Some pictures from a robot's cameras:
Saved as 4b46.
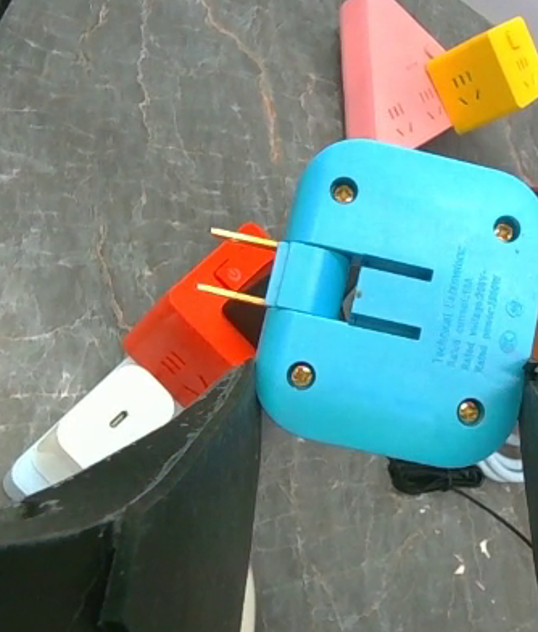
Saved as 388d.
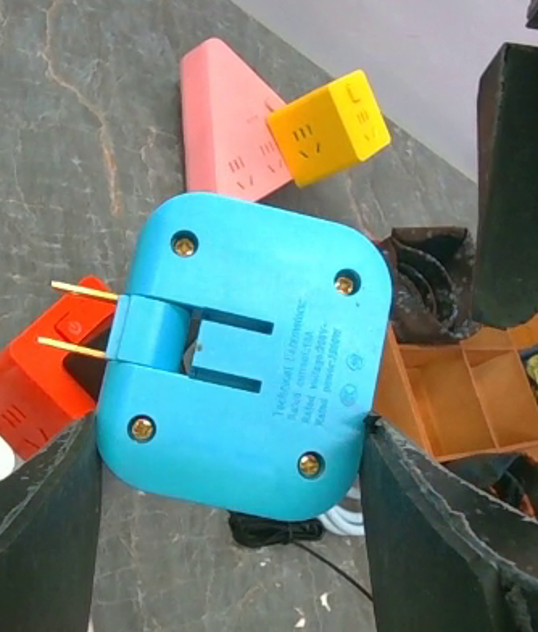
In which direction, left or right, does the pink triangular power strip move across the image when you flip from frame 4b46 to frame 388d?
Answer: Left.
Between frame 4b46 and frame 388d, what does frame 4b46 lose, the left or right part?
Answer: Right.
